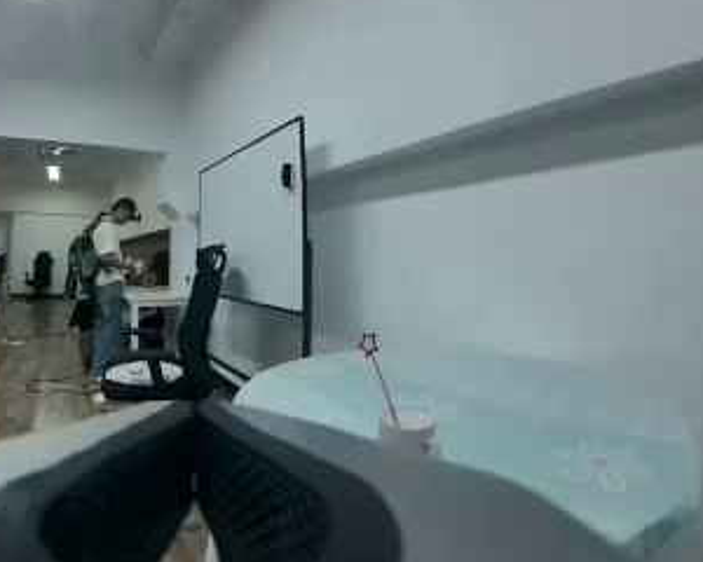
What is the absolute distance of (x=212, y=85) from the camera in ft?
8.416

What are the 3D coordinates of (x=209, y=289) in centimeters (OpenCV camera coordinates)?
(-71.4, 5.6, 173.8)

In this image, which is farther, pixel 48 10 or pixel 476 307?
pixel 48 10

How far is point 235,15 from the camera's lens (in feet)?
7.356

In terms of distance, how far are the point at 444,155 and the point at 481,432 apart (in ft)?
3.428

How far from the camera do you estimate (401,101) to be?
4.412 feet

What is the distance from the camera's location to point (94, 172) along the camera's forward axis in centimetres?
426.8

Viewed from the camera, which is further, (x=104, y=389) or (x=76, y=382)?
(x=76, y=382)

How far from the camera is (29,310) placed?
3.807 metres

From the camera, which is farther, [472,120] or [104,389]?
[104,389]

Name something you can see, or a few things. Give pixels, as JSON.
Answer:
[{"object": "stick", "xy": [378, 371]}]

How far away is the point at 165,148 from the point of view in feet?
9.779

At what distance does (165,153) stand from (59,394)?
2.449 metres

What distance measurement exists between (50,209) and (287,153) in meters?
4.702

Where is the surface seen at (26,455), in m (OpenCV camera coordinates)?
(-0.068, 0.045, 0.055)

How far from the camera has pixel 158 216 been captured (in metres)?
3.641

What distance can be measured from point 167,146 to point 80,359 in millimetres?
2401

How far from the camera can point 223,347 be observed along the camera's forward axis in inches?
111.06
